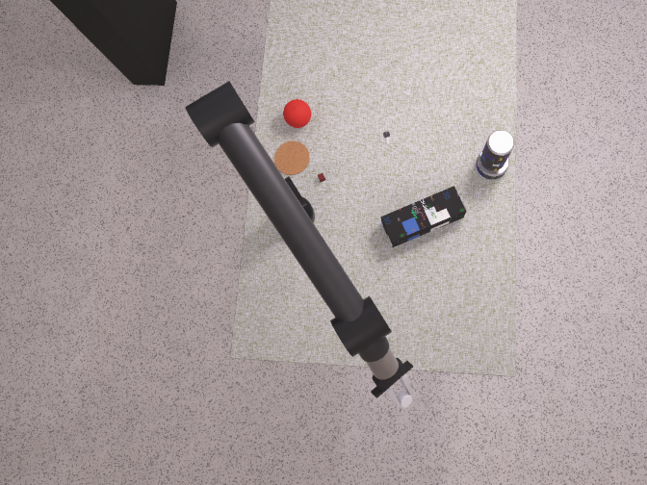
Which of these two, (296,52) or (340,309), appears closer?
(340,309)

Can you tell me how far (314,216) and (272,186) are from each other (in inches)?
19.83

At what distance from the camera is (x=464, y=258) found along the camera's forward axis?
1.360 meters

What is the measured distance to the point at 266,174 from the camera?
929 mm

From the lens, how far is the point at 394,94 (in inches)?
58.41

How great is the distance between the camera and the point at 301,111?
1.439m

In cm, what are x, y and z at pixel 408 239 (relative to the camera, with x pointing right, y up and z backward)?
(22.3, 0.9, -136.7)

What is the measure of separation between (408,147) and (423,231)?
0.837 ft

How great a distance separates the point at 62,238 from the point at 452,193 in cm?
183.7

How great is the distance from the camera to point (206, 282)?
2278 mm

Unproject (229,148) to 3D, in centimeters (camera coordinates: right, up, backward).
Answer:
(-16.1, 16.2, -92.4)

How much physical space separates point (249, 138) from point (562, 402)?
5.530ft

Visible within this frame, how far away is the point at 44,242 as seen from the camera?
95.38 inches

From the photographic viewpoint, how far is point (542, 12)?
2.317 meters

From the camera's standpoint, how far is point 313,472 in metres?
2.056

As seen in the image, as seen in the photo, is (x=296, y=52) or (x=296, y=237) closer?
(x=296, y=237)

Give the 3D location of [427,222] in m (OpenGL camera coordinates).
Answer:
(0.266, 0.050, -1.325)

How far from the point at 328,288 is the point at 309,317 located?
443 millimetres

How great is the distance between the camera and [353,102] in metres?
1.496

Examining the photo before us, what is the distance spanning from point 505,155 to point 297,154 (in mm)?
567
